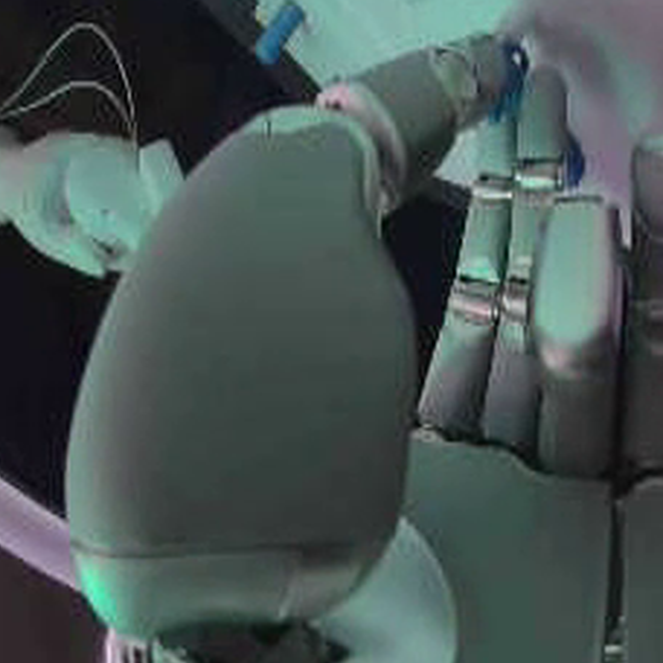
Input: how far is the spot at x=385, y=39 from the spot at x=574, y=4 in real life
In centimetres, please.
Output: approx. 12.8 cm
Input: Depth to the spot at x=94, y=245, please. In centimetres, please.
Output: approx. 35.4 cm
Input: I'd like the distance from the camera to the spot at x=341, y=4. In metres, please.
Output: approx. 0.195 m
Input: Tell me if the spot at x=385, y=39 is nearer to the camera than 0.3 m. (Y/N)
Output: Y
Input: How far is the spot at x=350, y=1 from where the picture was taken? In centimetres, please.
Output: approx. 18.5 cm
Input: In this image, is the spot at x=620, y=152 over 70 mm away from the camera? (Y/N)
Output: Y
